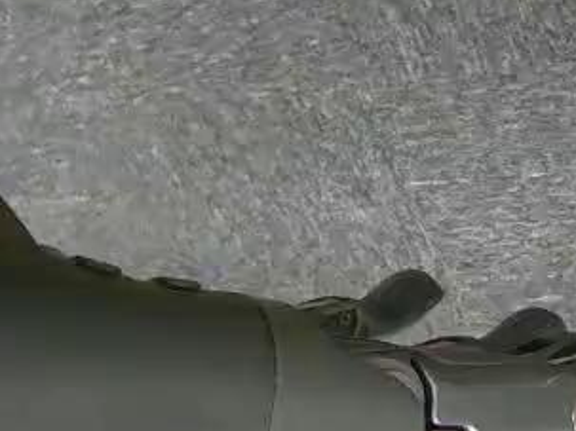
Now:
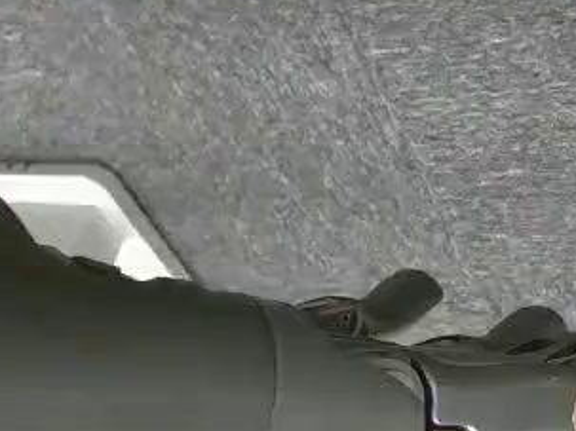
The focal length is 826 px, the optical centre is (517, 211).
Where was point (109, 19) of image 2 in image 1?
[157, 150]
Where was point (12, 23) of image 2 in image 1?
[63, 153]
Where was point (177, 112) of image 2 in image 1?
[217, 237]
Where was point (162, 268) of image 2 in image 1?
hidden
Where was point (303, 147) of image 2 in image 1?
[339, 271]
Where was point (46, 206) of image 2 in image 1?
hidden
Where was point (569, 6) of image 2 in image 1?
out of view
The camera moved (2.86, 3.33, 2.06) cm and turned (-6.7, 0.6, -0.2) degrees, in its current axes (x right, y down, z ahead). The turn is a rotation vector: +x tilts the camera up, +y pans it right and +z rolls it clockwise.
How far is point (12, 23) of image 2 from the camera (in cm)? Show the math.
In image 1: (63, 153)
Lens distortion: too large to triangulate
Depth by eye ~ 101.6 cm
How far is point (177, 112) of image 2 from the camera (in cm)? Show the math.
In image 1: (217, 237)
Lens distortion: small
Corrected for the turn = (217, 237) rotated by (6.7, -0.6, 0.2) degrees = (206, 139)
Shift in x = 206 - 177 = 29 px
Pixels from centre = 206 - 517 = -311 px
Depth = (focal length * move right - pixels from centre * move ahead) / shift = (826 * 2.86 - (-311) * 2.06) / 29 = (2362.36 - (-640.66)) / 29 = 3003.02 / 29 = 103.6 cm
